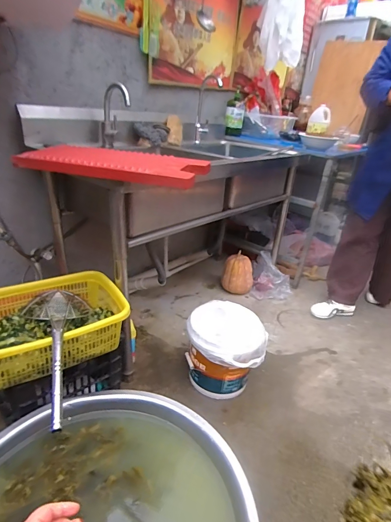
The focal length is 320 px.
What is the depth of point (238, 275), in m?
1.767
